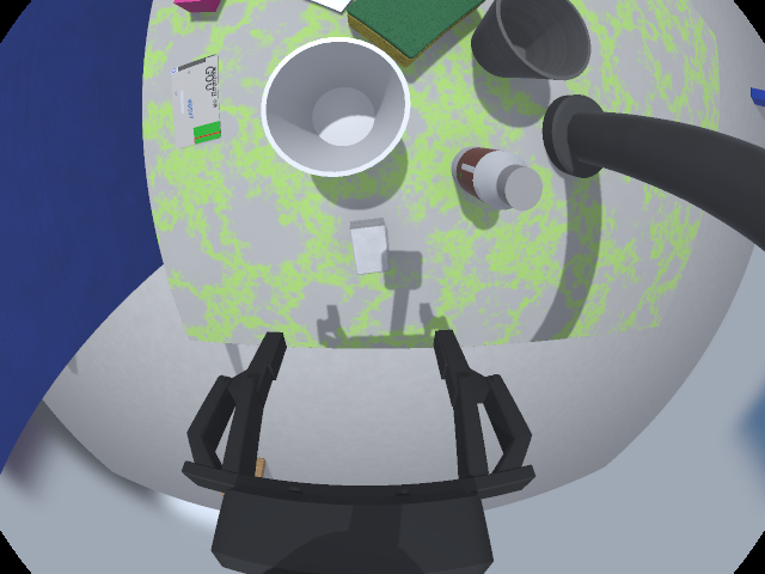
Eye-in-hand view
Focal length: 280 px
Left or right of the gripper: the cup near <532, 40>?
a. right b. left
a. right
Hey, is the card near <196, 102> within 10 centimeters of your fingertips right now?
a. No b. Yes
a. No
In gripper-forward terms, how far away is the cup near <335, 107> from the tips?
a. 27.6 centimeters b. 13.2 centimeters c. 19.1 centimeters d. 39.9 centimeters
b. 13.2 centimeters
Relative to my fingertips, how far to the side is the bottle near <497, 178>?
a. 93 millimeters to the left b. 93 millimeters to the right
b. 93 millimeters to the right
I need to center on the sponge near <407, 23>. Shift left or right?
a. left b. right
b. right
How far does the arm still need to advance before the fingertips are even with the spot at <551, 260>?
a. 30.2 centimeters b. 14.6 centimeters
b. 14.6 centimeters
